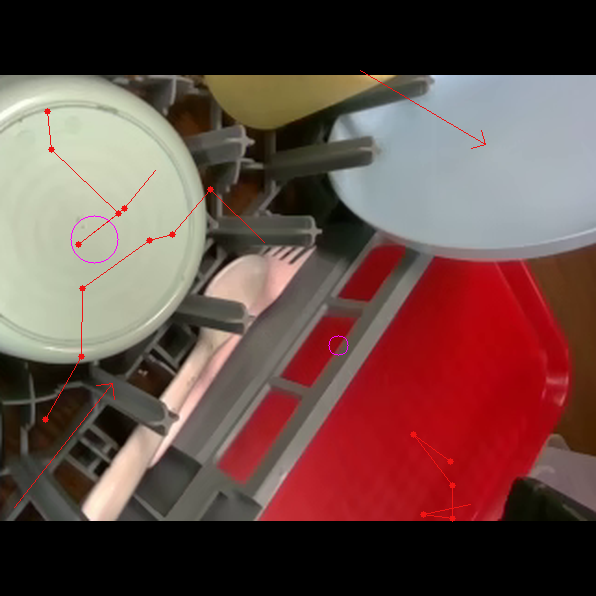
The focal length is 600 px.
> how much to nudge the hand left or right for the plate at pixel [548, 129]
For the plate at pixel [548, 129]: 17.3 cm right.
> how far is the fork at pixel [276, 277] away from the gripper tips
It measures 23.9 cm.
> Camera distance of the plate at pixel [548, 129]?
I'd estimate 30.7 cm.
